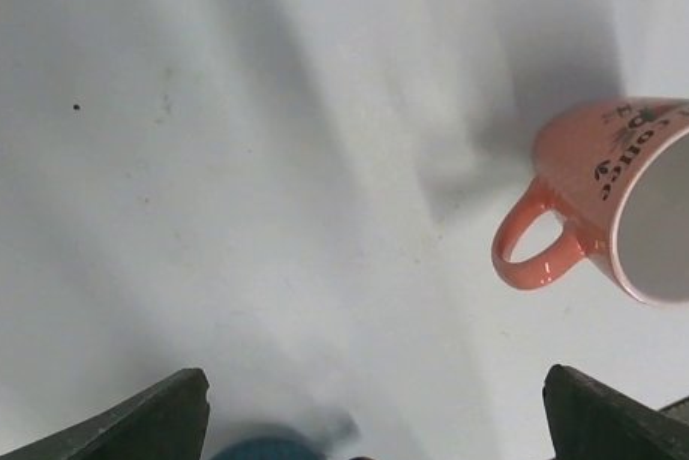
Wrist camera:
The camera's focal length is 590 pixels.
Query: Suppose the tan mug gets flicked horizontally so it leaves the picture as soon as possible. Does it go right or left?
(1) right
(2) left
Result: (1)
Query: Which direction, right or left, would a camera pan that heads away from the tan mug?
(1) left
(2) right
Result: (1)
